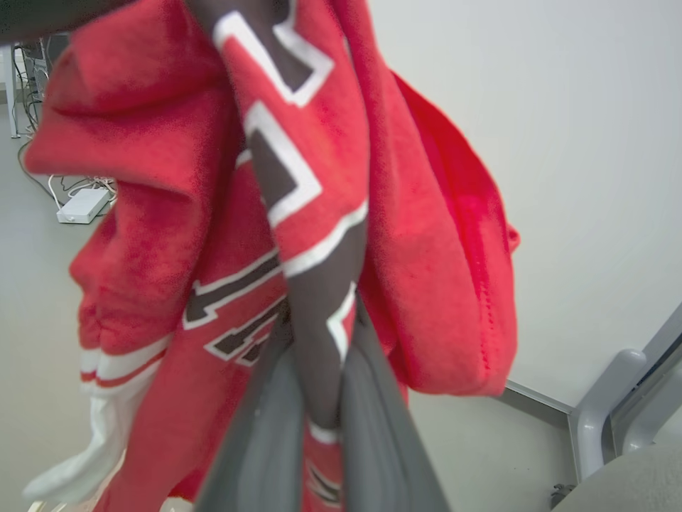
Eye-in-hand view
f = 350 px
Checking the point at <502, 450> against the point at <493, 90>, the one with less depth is the point at <493, 90>.
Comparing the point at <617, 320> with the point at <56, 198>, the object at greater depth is the point at <56, 198>.
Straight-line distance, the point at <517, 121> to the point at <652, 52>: 16.2 centimetres.
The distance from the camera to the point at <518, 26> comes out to 45.4 centimetres.
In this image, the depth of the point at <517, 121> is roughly 50.0 centimetres.
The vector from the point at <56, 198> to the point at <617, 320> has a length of 155.4 centimetres.
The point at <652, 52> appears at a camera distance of 41.0 centimetres.
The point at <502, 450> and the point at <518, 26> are 68.4 centimetres apart.
